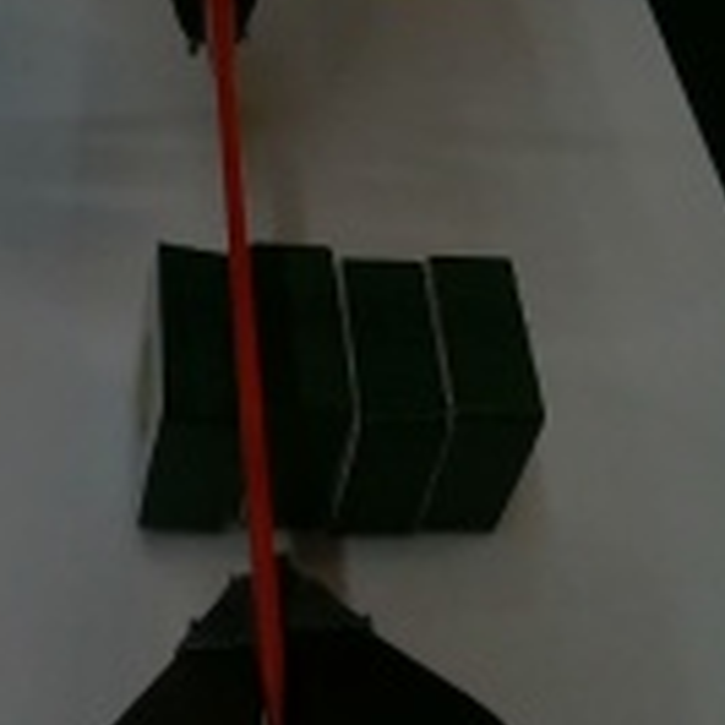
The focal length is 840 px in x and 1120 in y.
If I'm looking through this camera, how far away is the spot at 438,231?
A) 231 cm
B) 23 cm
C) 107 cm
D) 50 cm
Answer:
B)
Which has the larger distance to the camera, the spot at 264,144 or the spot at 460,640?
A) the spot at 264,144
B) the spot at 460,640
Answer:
A)
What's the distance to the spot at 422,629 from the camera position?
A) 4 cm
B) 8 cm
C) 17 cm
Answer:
C)
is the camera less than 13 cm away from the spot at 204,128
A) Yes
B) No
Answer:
B)
